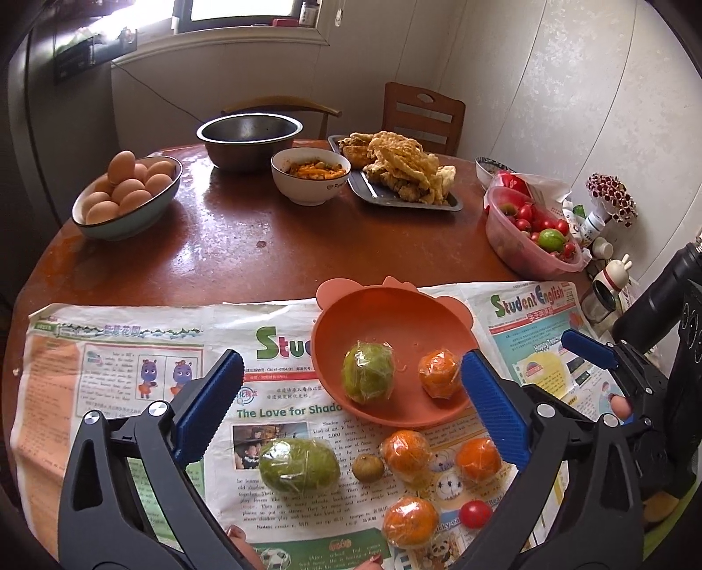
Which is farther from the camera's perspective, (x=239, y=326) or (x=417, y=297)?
(x=417, y=297)

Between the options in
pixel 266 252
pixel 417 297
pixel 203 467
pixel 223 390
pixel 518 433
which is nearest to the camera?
pixel 518 433

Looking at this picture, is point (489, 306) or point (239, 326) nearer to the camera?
point (239, 326)

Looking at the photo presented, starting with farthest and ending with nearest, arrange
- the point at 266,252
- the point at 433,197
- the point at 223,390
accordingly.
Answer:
the point at 433,197, the point at 266,252, the point at 223,390

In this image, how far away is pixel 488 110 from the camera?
35.25 inches

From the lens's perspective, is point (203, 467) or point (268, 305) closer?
point (203, 467)

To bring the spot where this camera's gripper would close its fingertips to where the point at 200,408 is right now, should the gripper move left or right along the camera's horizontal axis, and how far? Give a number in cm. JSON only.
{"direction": "left", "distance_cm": 4.8}

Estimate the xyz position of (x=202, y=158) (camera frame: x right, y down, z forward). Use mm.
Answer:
(-292, -242, 437)

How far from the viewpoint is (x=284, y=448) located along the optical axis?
14.5 cm

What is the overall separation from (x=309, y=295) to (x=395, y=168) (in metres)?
0.284

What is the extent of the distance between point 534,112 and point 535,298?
86.7cm

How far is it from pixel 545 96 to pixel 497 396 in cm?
112.6

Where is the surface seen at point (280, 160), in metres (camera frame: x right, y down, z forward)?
(-0.105, -0.179, 0.367)

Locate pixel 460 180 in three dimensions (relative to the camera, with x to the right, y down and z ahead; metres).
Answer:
(0.259, -0.239, 0.575)

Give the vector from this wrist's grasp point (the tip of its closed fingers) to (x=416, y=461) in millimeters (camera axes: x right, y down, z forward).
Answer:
(45, 89, 21)

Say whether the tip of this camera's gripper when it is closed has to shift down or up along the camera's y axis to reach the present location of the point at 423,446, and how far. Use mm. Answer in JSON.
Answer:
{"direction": "down", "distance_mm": 81}

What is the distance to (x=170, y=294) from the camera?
0.774ft

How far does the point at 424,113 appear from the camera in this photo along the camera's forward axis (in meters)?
1.044

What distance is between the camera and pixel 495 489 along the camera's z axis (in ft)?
0.538

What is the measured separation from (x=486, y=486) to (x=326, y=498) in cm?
14.2

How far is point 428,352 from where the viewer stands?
0.823ft

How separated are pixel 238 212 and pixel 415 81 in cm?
124.1

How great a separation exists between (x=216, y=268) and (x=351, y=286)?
0.490 feet

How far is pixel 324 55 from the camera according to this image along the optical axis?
0.843 m

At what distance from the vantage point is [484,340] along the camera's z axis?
272mm

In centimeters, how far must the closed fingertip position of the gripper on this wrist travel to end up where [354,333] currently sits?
11.6

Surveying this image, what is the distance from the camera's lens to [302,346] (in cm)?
23.0
